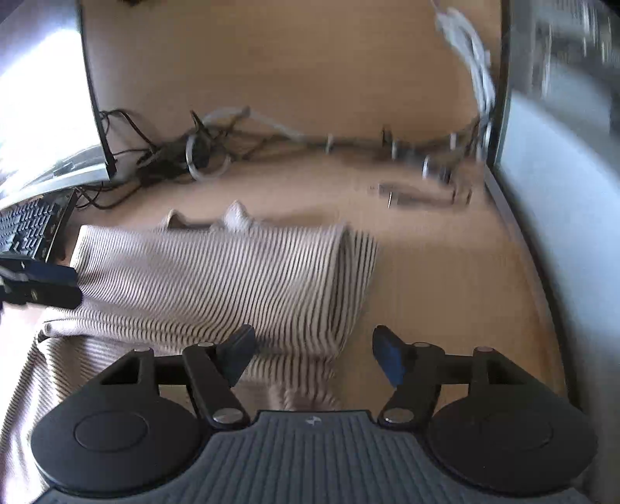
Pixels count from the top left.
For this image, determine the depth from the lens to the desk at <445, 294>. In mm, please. 182 millimetres
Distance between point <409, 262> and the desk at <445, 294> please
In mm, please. 37 millimetres
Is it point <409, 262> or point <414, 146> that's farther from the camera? Point <414, 146>
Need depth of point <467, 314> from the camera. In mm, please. 169 millimetres
